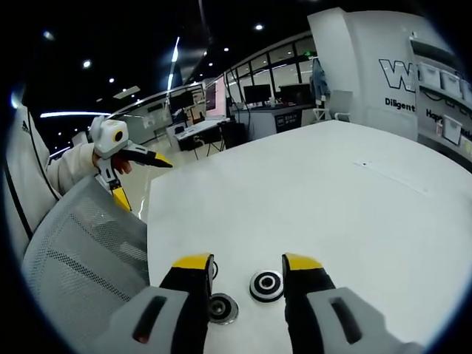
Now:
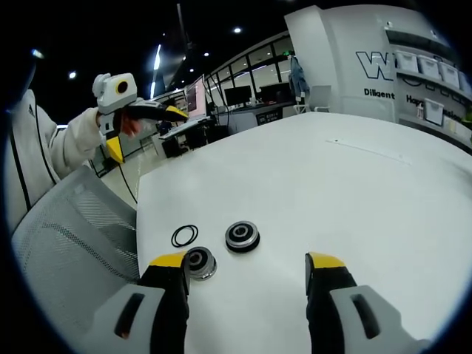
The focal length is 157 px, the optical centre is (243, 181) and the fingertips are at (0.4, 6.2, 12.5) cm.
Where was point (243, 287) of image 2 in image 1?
[265, 335]
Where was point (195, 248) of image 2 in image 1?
[218, 295]
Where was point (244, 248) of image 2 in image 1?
[268, 299]
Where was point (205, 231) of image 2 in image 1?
[226, 273]
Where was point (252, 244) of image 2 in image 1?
[277, 296]
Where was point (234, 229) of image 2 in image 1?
[260, 278]
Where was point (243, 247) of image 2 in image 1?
[267, 298]
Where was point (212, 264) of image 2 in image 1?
[235, 313]
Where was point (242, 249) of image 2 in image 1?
[266, 299]
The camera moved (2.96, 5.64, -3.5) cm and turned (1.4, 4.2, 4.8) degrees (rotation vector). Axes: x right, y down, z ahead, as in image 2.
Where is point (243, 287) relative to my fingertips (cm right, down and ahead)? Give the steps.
Match in image 1: (265, 335)
Lens distortion: too large to triangulate
Depth by eye: about 13.9 cm
Right of the camera: about 0.0 cm
Down from the camera: about 11.2 cm
From the fingertips = (right, down, depth) - fingertips = (0.0, 11.2, 13.9) - (0.4, 6.2, 12.5) = (-0.4, 5.0, 1.4) cm
Would the fingertips close on that exact spot? no
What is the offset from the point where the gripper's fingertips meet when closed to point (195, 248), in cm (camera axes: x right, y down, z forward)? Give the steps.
Match in image 1: (218, 295)
Lens distortion: too large to triangulate
Depth by eye: about 17.7 cm
Right of the camera: about -6.0 cm
Down from the camera: about 8.4 cm
From the fingertips = (right, down, depth) - fingertips = (-6.0, 8.4, 17.7) - (0.4, 6.2, 12.5) = (-6.4, 2.2, 5.2) cm
Would the fingertips close on that exact spot? no
